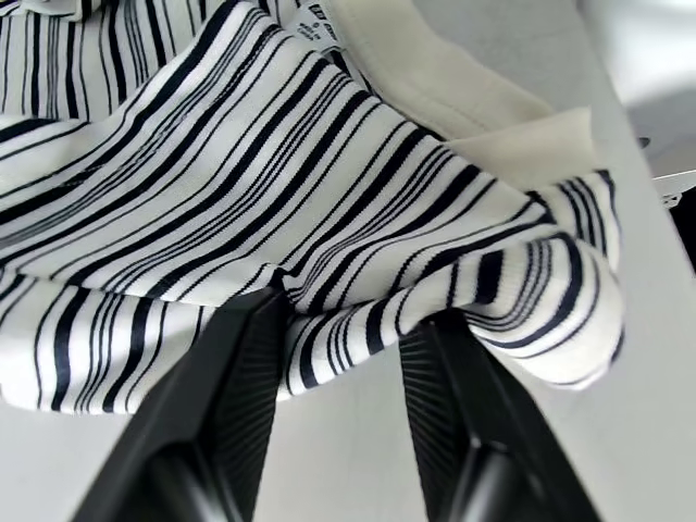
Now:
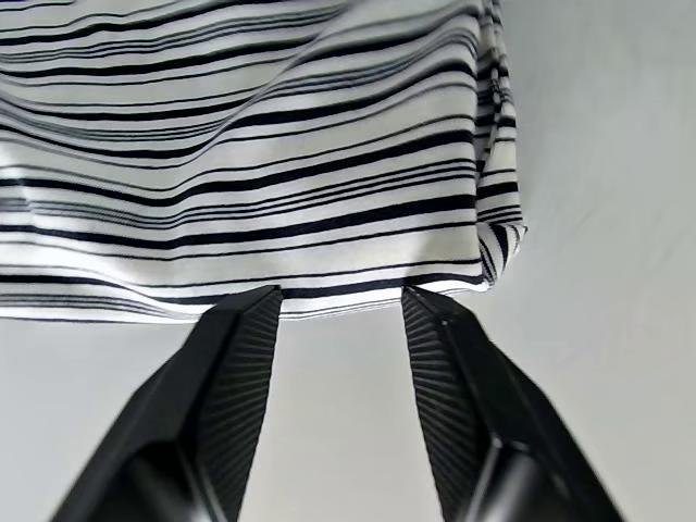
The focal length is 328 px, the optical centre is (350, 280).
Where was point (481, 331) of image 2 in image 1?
on the gripper
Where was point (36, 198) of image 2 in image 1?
out of view
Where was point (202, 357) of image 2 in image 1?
on the gripper
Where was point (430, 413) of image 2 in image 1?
on the gripper
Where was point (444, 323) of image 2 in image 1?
on the gripper
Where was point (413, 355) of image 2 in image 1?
on the gripper
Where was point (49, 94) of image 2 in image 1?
out of view
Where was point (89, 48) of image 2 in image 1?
out of view
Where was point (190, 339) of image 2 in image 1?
on the gripper
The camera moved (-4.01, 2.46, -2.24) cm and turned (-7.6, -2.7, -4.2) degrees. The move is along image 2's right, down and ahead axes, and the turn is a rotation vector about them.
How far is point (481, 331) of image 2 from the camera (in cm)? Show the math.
Same point in image 1: it moves with the camera, so can't triangulate
Estimated depth ≈ 6.7 cm
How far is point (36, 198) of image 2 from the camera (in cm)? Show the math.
Same point in image 1: out of view, so can't triangulate
Estimated depth ≈ 13.6 cm
